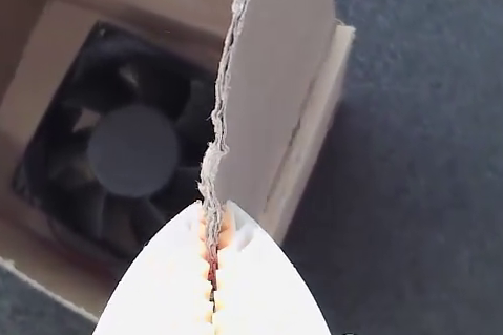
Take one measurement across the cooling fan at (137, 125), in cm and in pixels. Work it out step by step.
Real size ~ 9.8 cm
Edges: (73, 246), (175, 55)
Size in pixels = sqrt((175 - 73)**2 + (246 - 55)**2) = 217 px
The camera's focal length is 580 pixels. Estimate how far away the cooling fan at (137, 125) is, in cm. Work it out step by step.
Distance = focal length * real size / size in pixels = 580 * 9.8 / 217 = 26.2 cm
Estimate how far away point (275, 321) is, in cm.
11.0
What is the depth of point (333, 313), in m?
0.251
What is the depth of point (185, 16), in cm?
25.6
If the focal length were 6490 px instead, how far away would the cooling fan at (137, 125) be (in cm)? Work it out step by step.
Distance = focal length * real size / size in pixels = 6490 * 9.8 / 217 = 293.1 cm
